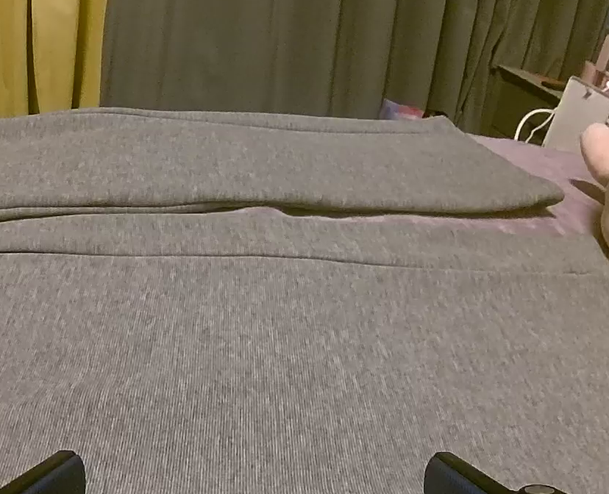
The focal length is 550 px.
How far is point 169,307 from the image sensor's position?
0.29m

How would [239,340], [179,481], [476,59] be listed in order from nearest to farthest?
1. [179,481]
2. [239,340]
3. [476,59]

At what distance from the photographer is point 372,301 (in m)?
0.33

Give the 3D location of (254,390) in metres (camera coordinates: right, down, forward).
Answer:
(-0.023, 0.068, 0.252)

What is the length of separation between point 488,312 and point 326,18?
3.736ft

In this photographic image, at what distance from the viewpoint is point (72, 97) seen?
3.956ft

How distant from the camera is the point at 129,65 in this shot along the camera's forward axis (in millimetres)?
1197

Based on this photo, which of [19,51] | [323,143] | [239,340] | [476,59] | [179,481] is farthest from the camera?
[476,59]

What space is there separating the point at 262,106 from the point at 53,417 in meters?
1.22

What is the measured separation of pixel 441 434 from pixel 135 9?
118.3 cm

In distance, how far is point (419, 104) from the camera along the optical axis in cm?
147.2

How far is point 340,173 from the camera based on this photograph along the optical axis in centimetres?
51.1

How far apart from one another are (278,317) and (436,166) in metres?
0.35

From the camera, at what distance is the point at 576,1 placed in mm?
1372

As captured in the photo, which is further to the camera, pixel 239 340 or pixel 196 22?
pixel 196 22

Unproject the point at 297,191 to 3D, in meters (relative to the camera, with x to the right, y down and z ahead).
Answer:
(-0.005, -0.046, 0.449)

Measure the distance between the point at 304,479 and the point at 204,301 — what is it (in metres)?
0.13

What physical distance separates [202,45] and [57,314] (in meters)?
1.10

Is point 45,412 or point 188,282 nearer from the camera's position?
point 45,412

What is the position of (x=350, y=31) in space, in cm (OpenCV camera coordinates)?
(12.5, -56.0, 133.9)

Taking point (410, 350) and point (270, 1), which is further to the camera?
point (270, 1)

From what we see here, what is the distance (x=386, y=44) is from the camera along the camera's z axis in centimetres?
136.1

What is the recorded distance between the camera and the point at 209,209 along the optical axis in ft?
1.36
